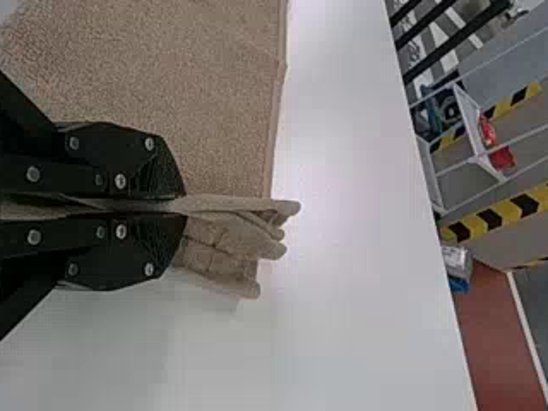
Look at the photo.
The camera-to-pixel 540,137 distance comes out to 1.80 meters.
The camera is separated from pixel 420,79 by 2.92 meters.
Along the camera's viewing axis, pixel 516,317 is 2.39 meters out.
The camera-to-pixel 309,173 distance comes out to 0.33 meters.
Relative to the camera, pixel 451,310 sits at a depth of 0.37 meters.
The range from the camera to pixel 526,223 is 1.89 meters.
